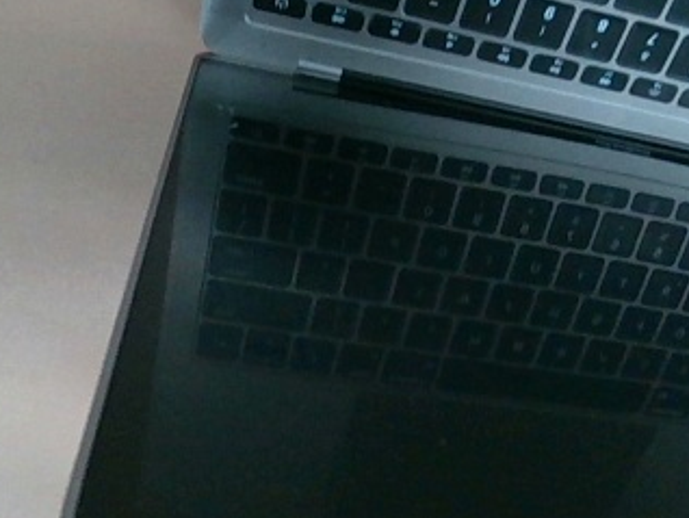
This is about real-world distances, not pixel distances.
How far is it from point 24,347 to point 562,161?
230 millimetres

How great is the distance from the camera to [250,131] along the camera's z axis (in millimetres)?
241

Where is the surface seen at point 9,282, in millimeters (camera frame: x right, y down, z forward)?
(-132, 9, 333)

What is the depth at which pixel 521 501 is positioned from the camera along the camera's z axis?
0.466 feet

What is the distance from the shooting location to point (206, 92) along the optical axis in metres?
0.255

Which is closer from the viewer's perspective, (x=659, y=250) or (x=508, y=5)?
(x=659, y=250)

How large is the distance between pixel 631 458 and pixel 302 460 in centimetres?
6.5

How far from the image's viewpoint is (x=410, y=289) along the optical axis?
19.1cm

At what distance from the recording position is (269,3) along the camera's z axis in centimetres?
26.6

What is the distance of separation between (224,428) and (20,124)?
0.194 meters

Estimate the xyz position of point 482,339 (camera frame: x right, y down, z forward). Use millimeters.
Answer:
(30, 17, 181)

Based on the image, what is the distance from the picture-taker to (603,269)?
22.2cm

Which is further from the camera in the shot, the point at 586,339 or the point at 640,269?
the point at 640,269

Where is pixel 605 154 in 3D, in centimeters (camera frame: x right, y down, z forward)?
(9.2, -3.7, 29.4)

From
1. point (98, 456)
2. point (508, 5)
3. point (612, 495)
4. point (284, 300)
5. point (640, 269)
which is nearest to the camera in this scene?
point (98, 456)

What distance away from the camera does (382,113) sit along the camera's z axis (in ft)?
0.907

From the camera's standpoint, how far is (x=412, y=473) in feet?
0.464

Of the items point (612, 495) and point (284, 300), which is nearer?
point (612, 495)

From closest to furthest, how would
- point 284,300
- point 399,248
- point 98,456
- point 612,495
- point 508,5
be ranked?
1. point 98,456
2. point 612,495
3. point 284,300
4. point 399,248
5. point 508,5

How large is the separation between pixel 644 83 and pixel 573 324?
0.130 metres

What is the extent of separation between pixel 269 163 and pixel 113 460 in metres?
0.115

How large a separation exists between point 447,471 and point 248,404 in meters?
0.036

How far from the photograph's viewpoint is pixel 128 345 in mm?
151
